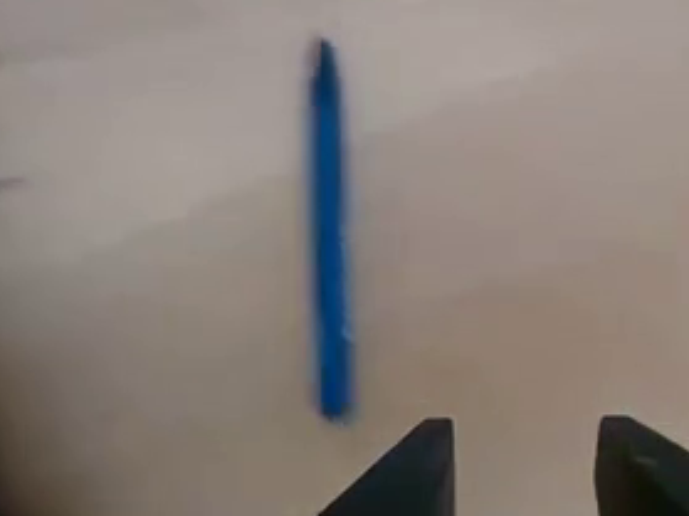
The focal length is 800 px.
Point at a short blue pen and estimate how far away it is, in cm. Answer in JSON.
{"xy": [327, 228], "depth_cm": 19.6}
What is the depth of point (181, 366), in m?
0.194
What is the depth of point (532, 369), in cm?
20.6
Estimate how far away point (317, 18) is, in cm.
19.2
